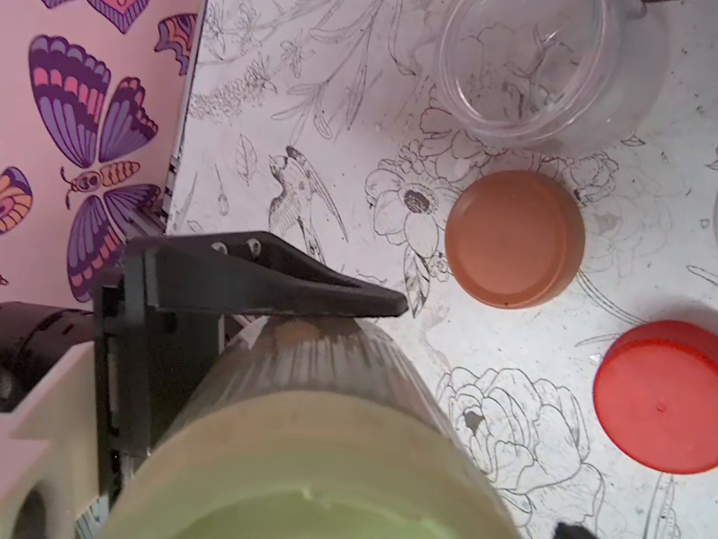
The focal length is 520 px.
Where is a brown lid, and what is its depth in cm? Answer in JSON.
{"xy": [514, 231], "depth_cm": 32.3}
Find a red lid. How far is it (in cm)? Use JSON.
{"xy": [678, 392], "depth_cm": 25.9}
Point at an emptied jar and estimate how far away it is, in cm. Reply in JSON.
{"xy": [550, 58], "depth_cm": 22.6}
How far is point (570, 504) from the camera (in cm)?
32.8
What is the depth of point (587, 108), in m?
0.23
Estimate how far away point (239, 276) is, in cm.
17.6
